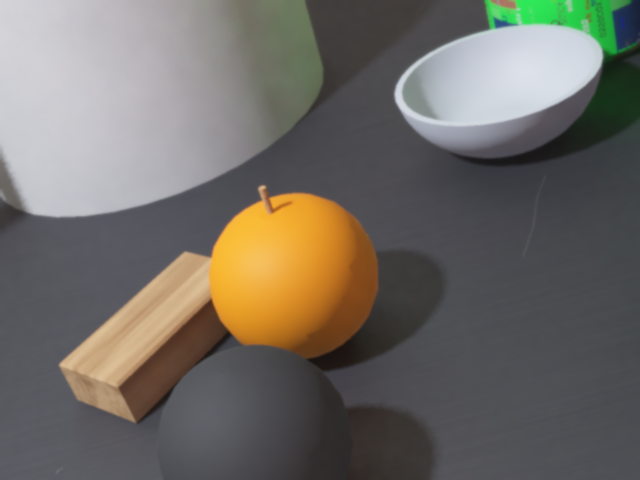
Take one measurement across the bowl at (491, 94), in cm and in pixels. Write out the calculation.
Real size ≈ 8.3 cm
Edge pixels: (405, 116), (601, 67)
Apparent size = sqrt((601 - 405)^2 + (116 - 67)^2) = 202 px
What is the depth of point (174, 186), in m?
0.503
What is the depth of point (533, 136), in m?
0.422
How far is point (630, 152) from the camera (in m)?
0.425
